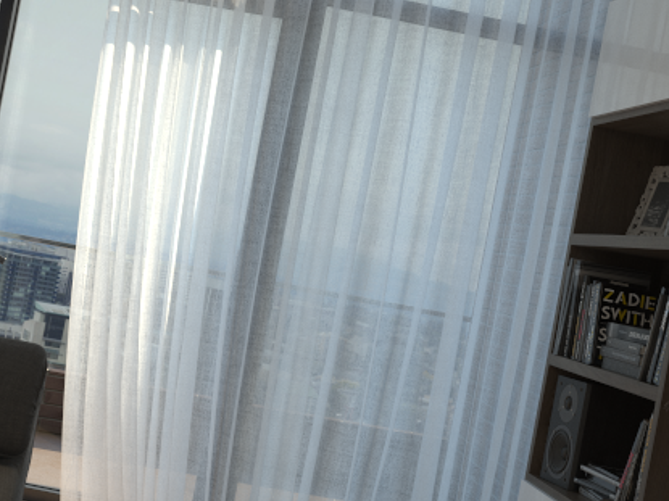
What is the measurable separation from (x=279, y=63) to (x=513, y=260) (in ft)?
3.58

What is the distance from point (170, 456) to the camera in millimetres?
4732

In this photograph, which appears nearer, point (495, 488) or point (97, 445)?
point (97, 445)

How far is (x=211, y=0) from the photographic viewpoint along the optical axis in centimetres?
481

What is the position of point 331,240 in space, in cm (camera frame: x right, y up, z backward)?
(-1, 3, -488)

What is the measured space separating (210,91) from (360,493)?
1.48 metres

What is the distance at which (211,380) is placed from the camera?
4.81 meters

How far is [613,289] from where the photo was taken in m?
4.33

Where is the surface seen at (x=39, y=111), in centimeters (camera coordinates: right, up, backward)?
(-109, 51, -521)

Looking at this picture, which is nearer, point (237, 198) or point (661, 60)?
point (661, 60)

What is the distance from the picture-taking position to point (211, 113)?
4897 millimetres

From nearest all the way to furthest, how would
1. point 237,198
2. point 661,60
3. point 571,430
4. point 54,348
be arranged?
point 661,60
point 571,430
point 237,198
point 54,348

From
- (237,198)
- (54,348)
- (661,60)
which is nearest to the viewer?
(661,60)

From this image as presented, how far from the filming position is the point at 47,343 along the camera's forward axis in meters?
5.20

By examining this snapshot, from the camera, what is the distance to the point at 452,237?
5018 mm

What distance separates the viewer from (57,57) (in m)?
5.21

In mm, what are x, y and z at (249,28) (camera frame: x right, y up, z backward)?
(-298, 772, -4943)

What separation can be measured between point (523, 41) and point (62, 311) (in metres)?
1.92

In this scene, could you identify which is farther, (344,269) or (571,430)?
(344,269)

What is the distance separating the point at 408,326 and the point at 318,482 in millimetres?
622

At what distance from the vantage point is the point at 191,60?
15.7ft

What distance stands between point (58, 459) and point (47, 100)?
1.32 m

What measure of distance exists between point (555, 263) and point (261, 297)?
106cm
